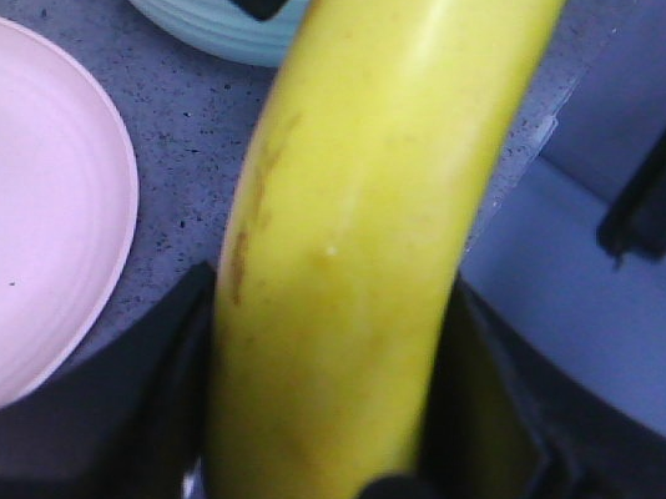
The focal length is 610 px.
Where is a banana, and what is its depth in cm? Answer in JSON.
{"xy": [405, 71], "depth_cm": 8.6}
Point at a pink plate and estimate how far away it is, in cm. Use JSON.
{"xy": [38, 187], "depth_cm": 26.6}
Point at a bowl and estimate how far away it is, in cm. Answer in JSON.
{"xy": [196, 9], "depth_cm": 23.8}
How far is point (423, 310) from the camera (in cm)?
9.2
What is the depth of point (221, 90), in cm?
31.5
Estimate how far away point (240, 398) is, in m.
0.094
